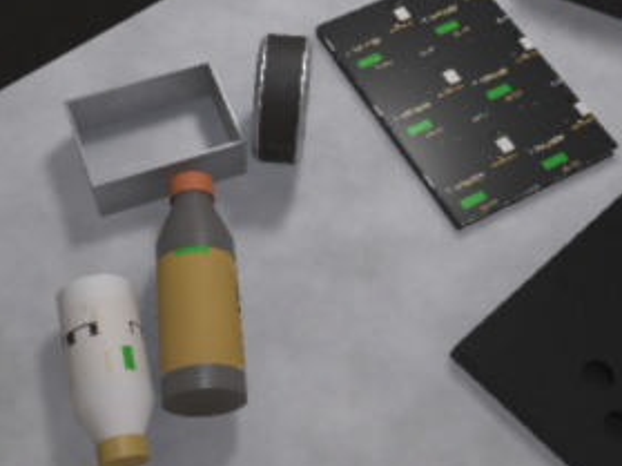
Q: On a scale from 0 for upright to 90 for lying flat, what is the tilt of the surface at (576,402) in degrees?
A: 90
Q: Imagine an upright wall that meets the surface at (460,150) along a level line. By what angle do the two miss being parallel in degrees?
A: 90
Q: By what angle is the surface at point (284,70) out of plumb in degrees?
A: 78
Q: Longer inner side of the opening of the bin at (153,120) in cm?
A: 10
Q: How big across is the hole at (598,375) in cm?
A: 2
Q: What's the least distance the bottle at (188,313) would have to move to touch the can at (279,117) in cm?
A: 3
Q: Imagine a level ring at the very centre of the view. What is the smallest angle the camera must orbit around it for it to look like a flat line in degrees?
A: 60
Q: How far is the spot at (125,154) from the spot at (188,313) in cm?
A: 16
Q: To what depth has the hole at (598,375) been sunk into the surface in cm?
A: 1
